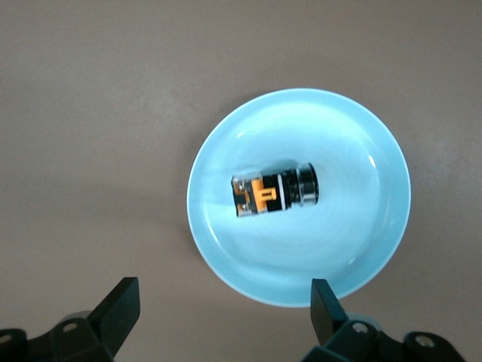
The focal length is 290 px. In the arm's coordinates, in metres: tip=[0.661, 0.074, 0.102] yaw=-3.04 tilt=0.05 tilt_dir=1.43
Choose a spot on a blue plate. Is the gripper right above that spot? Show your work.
Blue plate: pixel (340, 240)
Where the gripper would land: (233, 238)
Gap right in the image: about 0.096 m
Gap up in the image: about -0.004 m
Image right, in the arm's axes = (cos(yaw), sin(yaw)) = (cos(-3.04), sin(-3.04)) = (-0.995, -0.101)
Image up, in the arm's axes = (-sin(yaw), cos(yaw)) = (0.101, -0.995)
Move = gap right * image right + gap up * image up = 0.096 * (-0.995, -0.101) + (-0.004) * (0.101, -0.995) = (-0.096, -0.006) m
Goal = tip + move = (0.661, 0.074) + (-0.096, -0.006) = (0.565, 0.068) m
Length of the move = sqrt((-0.096)^2 + (-0.006)^2) = 0.096 m
Lined up (within 0.02 m)? 0.096 >= 0.02, so no
